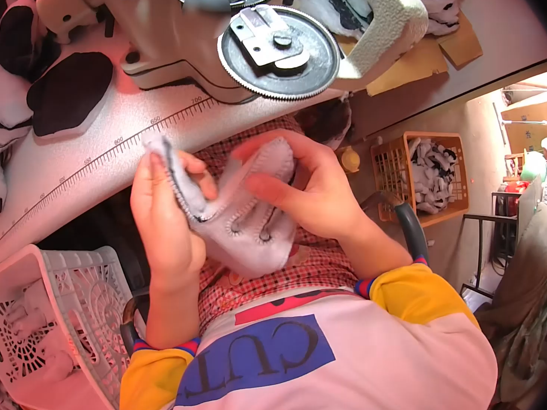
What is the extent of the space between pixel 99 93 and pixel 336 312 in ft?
1.209

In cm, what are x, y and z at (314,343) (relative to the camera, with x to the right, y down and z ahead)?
(4.3, 13.0, 18.7)

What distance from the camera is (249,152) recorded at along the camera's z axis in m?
0.183

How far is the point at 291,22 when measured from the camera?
0.093m

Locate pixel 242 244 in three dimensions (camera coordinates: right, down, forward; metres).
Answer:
(-0.028, 0.036, 0.208)

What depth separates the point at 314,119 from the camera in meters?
0.842

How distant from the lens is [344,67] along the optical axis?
10.5 cm

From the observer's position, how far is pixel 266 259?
21.5 centimetres

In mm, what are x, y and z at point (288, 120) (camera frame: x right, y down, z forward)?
(31, -156, 409)

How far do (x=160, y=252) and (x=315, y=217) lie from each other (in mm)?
127

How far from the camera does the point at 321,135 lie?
2.933 feet

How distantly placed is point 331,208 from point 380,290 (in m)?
0.170

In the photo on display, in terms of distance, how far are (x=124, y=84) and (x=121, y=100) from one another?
0.022 m

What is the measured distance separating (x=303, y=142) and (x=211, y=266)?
293 mm

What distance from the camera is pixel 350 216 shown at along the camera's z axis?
0.626 ft

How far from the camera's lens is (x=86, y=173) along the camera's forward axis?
203 mm

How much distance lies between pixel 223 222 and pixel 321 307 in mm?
153

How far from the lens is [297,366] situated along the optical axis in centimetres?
17.9
